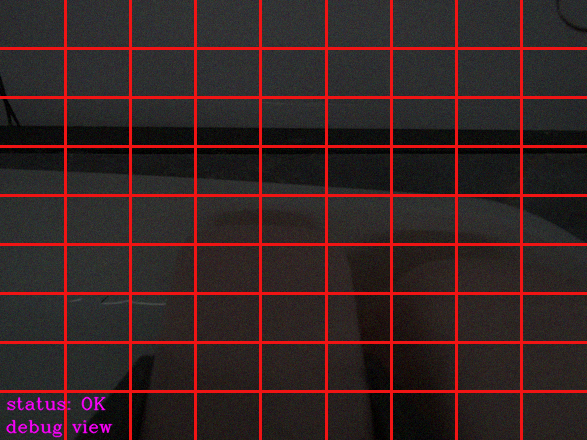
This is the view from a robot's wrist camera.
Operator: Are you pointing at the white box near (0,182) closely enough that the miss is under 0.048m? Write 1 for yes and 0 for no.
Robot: 0
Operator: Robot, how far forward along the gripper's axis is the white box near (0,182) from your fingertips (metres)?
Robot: 0.039m
